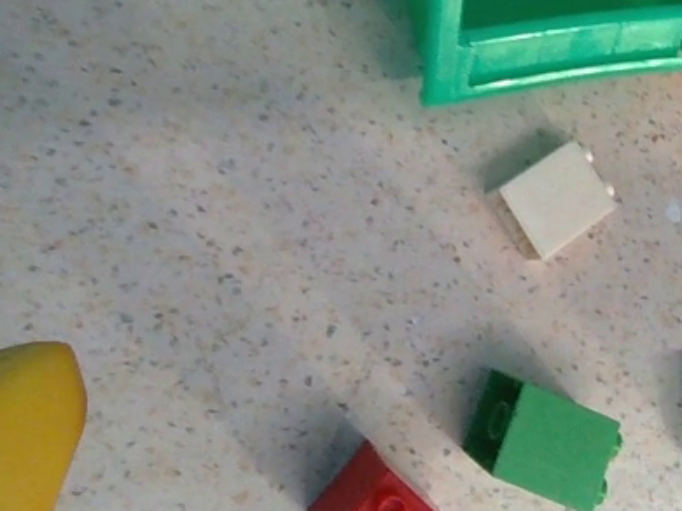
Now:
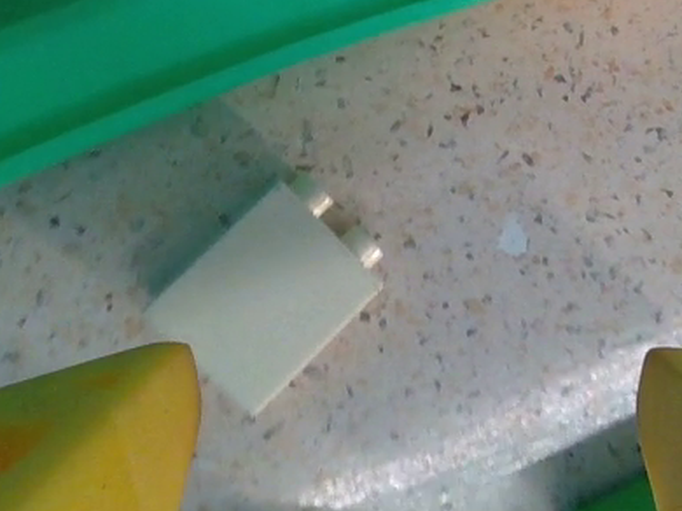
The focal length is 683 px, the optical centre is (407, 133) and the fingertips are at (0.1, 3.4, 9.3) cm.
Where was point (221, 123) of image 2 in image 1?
[532, 111]
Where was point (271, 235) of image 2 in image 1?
[566, 165]
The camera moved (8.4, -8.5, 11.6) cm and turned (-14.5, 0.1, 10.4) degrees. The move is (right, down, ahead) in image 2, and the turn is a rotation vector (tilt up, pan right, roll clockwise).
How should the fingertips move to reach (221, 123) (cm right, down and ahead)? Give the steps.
Match in image 1: (532, 111)
Lens distortion: small
With the camera's turn undone = (532, 111) rotated by (14.5, -0.1, -10.4) degrees = (514, -90)
Parallax in x = 514 - 221 = 293 px
Pixels from centre = 514 - 407 = 107 px
Depth = (focal length × move right - pixels from centre × move ahead) / parallax = (683 × 8.4 - 107 × 11.6) / 293 = (5737.2 - 1241.2) / 293 = 4496 / 293 = 15.3 cm
Right of the camera = (x - centre x) × depth / focal length = (221 - 407) × 15.3 / 683 = -4.2 cm
Down from the camera = (y - centre y) × depth / focal length = (123 - 133) × 15.3 / 683 = -0.2 cm
Offset = (right, down, depth) - fingertips = (-4.2, -0.2, 15.3) - (0.1, 3.4, 9.3) = (-4.3, -3.6, 6.0) cm
Between the fingers? no
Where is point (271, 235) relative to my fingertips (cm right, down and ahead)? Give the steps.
Match in image 1: (566, 165)
Lens distortion: small
With the camera's turn undone = (566, 165) rotated by (14.5, -0.1, -10.4) degrees = (556, -39)
Parallax in x = 556 - 271 = 285 px
Pixels from centre = 556 - 407 = 149 px
Depth = (focal length × move right - pixels from centre × move ahead) / parallax = (683 × 8.4 - 149 × 11.6) / 285 = (5737.2 - 1728.4) / 285 = 4008.8 / 285 = 14.1 cm
Right of the camera = (x - centre x) × depth / focal length = (271 - 407) × 14.1 / 683 = -2.8 cm
Down from the camera = (y - centre y) × depth / focal length = (235 - 133) × 14.1 / 683 = 2.1 cm
Offset = (right, down, depth) - fingertips = (-2.8, 2.1, 14.1) - (0.1, 3.4, 9.3) = (-2.9, -1.3, 4.8) cm
Between the fingers? no
